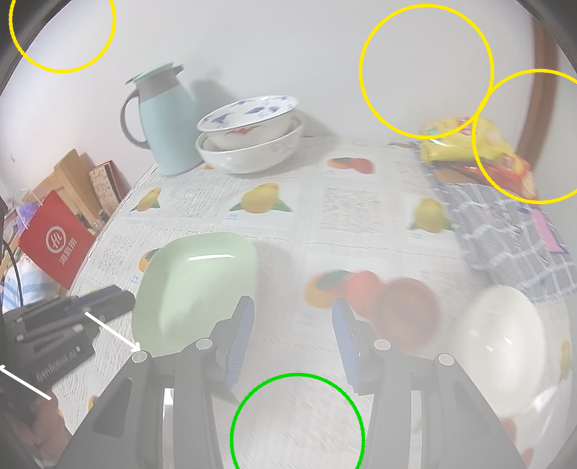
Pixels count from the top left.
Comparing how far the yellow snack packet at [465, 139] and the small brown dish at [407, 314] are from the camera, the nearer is the small brown dish.
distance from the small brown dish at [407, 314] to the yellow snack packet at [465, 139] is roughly 32 cm
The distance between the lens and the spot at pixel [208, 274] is 23 cm.
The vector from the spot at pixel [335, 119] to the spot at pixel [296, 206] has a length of 26 cm.
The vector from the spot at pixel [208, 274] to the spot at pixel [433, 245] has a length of 27 cm.
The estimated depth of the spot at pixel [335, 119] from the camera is 41 cm.
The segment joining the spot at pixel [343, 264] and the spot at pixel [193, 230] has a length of 21 cm.
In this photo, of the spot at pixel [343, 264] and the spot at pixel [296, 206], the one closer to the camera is the spot at pixel [343, 264].
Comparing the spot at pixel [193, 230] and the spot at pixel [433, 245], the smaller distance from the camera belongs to the spot at pixel [433, 245].
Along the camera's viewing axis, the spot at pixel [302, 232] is 27 cm out.
